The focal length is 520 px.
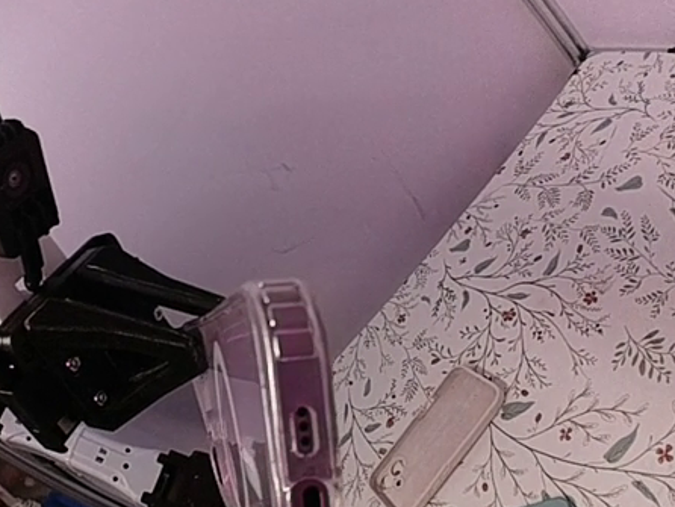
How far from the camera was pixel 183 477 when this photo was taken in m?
0.479

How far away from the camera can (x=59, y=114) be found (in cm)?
55.0

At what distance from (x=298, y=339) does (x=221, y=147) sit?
1.918ft

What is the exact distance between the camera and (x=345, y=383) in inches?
24.71

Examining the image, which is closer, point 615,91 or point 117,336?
point 117,336

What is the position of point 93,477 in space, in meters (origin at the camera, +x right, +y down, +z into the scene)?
(-0.255, 0.236, 0.465)

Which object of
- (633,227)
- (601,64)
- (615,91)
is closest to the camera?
(633,227)

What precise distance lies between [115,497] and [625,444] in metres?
0.733

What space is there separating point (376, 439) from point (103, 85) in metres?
0.516

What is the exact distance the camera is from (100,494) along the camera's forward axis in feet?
2.289

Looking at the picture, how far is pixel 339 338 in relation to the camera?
0.749 m

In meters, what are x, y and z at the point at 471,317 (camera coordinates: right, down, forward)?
(0.142, 0.066, 0.533)

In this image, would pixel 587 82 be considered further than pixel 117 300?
Yes

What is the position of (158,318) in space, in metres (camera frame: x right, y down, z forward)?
(-0.084, 0.030, 0.231)

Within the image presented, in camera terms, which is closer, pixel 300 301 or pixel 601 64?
pixel 300 301

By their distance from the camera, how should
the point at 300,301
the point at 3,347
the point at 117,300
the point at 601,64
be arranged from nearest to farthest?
the point at 300,301
the point at 3,347
the point at 117,300
the point at 601,64

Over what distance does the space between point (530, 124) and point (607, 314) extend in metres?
0.425

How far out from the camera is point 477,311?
53.2 cm

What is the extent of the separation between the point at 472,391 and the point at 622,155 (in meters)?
0.297

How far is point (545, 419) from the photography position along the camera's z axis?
1.254 feet

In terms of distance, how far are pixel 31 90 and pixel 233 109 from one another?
258 millimetres

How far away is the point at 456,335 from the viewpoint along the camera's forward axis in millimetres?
531

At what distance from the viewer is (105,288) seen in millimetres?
216
